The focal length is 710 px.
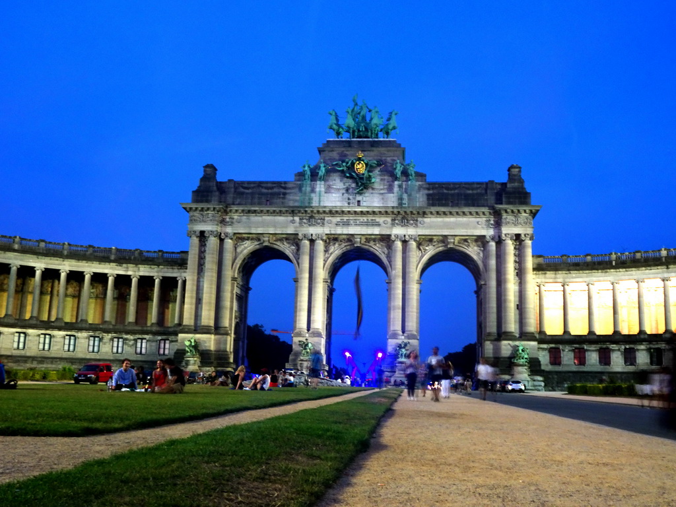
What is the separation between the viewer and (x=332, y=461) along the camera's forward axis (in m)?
10.4

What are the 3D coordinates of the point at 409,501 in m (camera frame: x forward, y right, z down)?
(8.29, 0.84, 2.91)

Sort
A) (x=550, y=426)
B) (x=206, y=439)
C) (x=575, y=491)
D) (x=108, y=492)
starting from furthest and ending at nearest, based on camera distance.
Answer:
(x=550, y=426) → (x=206, y=439) → (x=575, y=491) → (x=108, y=492)

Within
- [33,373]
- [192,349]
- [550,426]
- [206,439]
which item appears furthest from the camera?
[192,349]

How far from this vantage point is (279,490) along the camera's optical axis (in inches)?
312

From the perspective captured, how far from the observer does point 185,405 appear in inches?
848

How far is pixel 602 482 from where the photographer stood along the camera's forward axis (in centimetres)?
991

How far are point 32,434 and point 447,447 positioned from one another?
7642 mm

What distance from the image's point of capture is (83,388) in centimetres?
3541

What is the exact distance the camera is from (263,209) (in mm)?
76500

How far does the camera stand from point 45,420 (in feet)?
46.7

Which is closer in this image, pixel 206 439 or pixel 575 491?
pixel 575 491

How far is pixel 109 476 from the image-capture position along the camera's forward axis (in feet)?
24.3

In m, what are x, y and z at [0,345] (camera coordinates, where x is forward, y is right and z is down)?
(75.69, -36.13, 9.87)

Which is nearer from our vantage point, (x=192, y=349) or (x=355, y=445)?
(x=355, y=445)

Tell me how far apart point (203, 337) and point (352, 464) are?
213ft

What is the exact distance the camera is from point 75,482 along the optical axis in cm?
704

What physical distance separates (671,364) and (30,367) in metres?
75.9

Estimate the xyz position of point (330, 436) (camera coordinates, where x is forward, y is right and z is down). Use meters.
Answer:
(13.43, -0.14, 3.47)

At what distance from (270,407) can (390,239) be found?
172 ft

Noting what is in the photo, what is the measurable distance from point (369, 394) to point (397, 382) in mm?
27682

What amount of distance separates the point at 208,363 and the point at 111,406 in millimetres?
54619

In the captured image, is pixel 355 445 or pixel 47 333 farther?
pixel 47 333
